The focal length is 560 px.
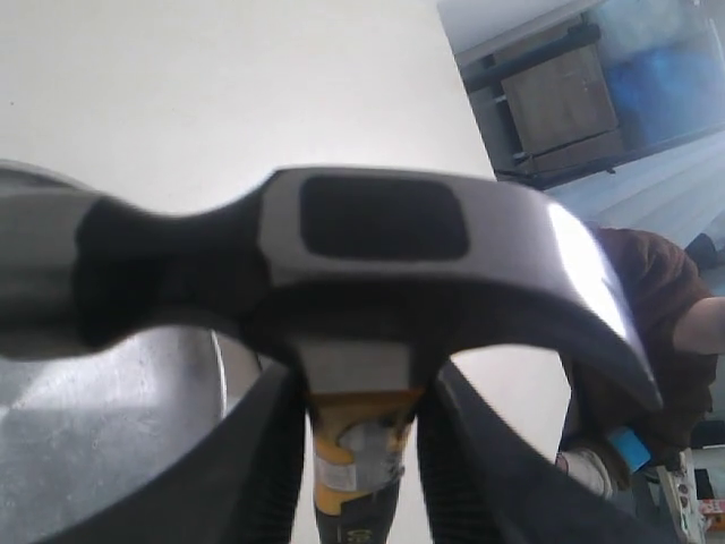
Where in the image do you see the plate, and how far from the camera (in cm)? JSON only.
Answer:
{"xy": [102, 442], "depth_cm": 25.4}

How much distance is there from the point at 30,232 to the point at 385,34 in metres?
0.691

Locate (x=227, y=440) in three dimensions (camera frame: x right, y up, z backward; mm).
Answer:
(-19, -28, -82)

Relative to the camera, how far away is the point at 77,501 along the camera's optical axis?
0.238 meters

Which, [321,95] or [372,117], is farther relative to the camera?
[372,117]

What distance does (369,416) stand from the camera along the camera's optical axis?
0.306 feet

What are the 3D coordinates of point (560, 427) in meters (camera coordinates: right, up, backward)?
(0.305, -0.276, -0.859)

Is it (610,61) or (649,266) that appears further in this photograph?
(610,61)

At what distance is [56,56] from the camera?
0.959 feet

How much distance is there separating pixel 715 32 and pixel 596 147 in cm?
88.1

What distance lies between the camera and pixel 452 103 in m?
0.854

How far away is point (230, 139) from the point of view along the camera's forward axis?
0.391 metres

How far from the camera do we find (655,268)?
3.785 feet

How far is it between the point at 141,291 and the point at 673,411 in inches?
48.14

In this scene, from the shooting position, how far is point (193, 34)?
0.389 meters

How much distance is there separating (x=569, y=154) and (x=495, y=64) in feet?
5.618

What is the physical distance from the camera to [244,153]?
39.9 centimetres
